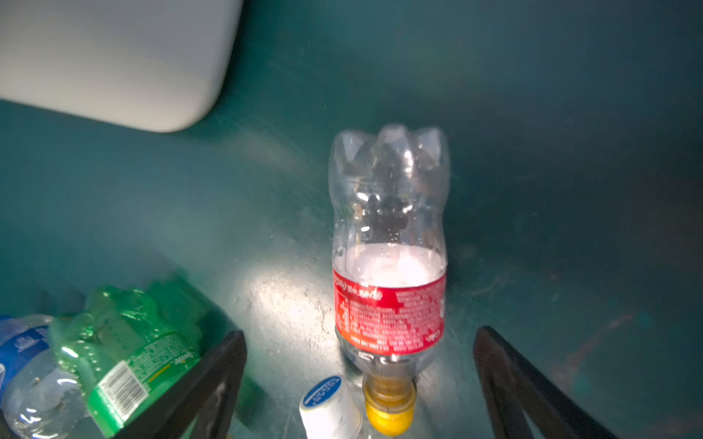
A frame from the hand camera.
How much lateral travel brings the tool tip in line with the red-labelled bottle seen at (388, 243)? [centimeters] Answer in a sentence.
The left/right gap between the gripper fingers and the red-labelled bottle seen at (388, 243) measures 1.8 centimetres right.
Along the viewing direction, how far away is the red-labelled bottle seen at (388, 243)? [centimeters] Answer in a sentence.
The red-labelled bottle seen at (388, 243) sits 11.3 centimetres from the camera.
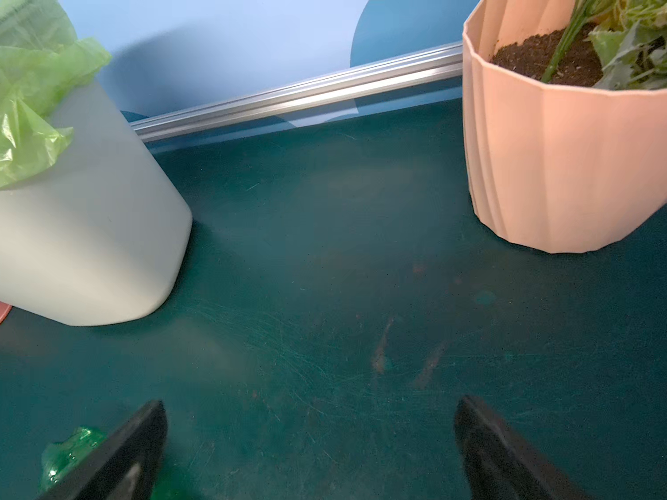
How much lateral travel brings the tool tip in line with the green bottle seen at (72, 452)? [centimeters] Answer in a sentence.
The left/right gap between the gripper fingers and the green bottle seen at (72, 452) measures 22.2 centimetres left.
Along the viewing direction, how far away is the green bottle seen at (72, 452)? [centimeters] Answer in a sentence.
The green bottle seen at (72, 452) sits 29.3 centimetres from the camera.
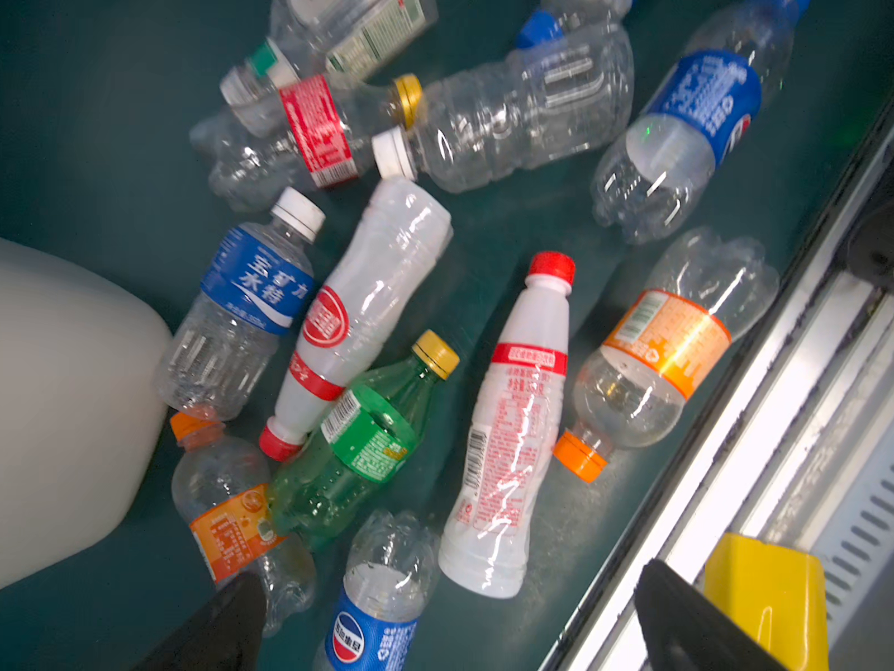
How much lateral travel brings the tool tip in line with the plastic bottles seen at (518, 418)? [centimeters] Answer in a sentence.
The left/right gap between the gripper fingers and the plastic bottles seen at (518, 418) measures 4.8 centimetres right.
Along the viewing direction, how far away is the plastic bottles seen at (518, 418)? [centimeters] Answer in a sentence.
The plastic bottles seen at (518, 418) sits 22.4 centimetres from the camera.
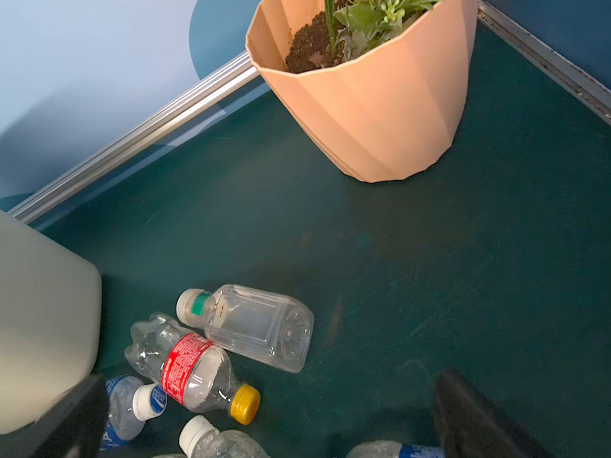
How much lateral travel brings the tool tip in line with the peach flowerpot seen at (375, 106)? [centimeters] Answer in a sentence.
The left/right gap between the gripper fingers and the peach flowerpot seen at (375, 106) measures 9.5 centimetres right.
Along the viewing direction, how far away is the peach flowerpot seen at (375, 106)? [centimeters] Answer in a sentence.
The peach flowerpot seen at (375, 106) sits 26.8 centimetres from the camera.
